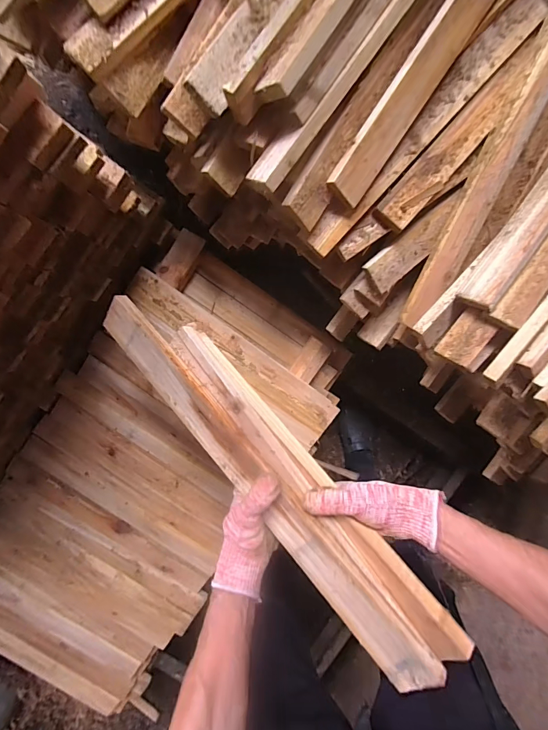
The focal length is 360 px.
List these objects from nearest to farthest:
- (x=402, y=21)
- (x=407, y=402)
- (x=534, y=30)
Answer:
1. (x=402, y=21)
2. (x=534, y=30)
3. (x=407, y=402)

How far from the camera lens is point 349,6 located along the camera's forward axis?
1.393 ft

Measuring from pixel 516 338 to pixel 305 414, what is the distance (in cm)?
39.9

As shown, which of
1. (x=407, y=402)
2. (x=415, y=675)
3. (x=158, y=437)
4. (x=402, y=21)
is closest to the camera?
(x=415, y=675)

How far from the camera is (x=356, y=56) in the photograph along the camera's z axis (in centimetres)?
45.4

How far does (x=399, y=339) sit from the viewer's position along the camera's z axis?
2.176 ft

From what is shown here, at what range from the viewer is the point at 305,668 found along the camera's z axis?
0.609 metres

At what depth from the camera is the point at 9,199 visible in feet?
1.208

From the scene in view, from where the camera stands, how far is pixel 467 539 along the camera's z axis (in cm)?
36.4

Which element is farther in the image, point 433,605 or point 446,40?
point 446,40

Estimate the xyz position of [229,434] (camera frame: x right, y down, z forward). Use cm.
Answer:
(-5.3, 8.3, 43.2)

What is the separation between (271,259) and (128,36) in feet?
1.949

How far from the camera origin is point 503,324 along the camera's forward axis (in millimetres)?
505

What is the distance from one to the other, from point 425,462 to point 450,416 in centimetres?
28.2

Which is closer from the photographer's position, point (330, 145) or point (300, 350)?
point (330, 145)

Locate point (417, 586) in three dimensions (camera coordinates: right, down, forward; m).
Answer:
(0.154, 0.239, 0.391)

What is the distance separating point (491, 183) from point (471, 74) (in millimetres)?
163

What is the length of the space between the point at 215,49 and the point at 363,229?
29.5cm

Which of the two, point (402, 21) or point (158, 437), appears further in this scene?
point (158, 437)

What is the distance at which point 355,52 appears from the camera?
45.1 centimetres

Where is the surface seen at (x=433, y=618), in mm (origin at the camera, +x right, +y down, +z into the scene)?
(167, 265, 379)

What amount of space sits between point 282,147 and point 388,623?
56.3 cm

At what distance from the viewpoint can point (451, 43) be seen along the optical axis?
49.1 centimetres
